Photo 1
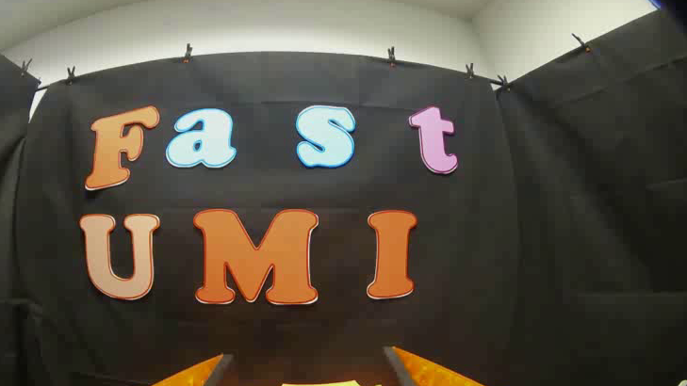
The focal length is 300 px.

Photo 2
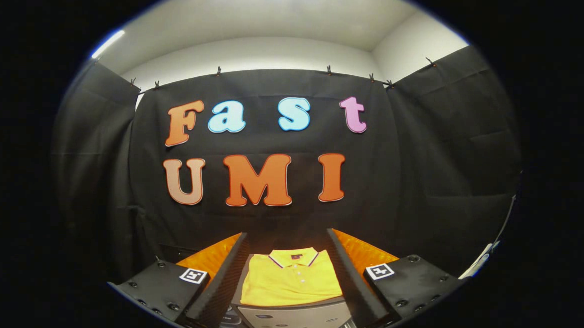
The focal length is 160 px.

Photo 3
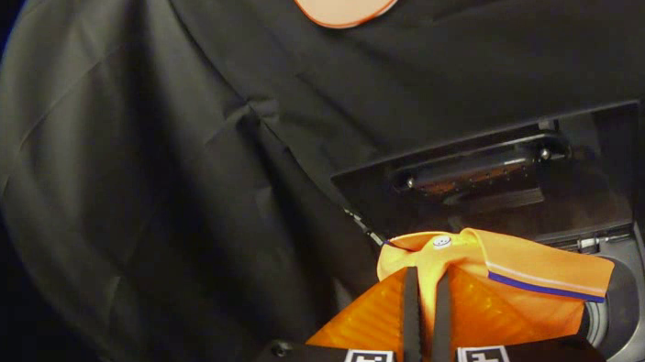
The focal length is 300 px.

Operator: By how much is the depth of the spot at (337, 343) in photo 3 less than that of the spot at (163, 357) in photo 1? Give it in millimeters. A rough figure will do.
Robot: 644mm
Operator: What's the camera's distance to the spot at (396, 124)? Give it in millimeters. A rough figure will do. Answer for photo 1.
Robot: 1099mm
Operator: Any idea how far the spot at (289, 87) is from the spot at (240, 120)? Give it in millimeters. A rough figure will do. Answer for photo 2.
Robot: 424mm
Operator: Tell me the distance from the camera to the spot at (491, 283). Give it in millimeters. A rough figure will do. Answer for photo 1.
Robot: 1022mm
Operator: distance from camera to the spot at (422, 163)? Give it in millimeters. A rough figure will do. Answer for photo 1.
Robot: 1077mm
